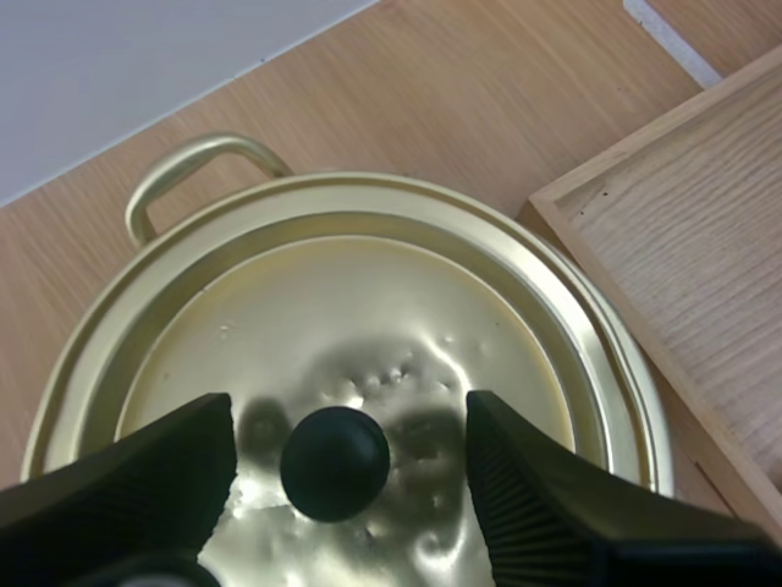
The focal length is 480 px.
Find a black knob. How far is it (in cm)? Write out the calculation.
Pixel: (335, 461)
Edges: (293, 504), (375, 422)
Apparent size = √((375 − 293)² + (504 − 422)²) = 116 px
True size ≈ 2.7 cm
Depth = focal length × true size / apparent size = 480 × 2.7 / 116 = 11.2 cm
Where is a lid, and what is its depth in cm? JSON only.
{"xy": [384, 296], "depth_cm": 14.5}
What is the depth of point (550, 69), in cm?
24.9
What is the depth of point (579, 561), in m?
0.059
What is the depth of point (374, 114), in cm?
24.5
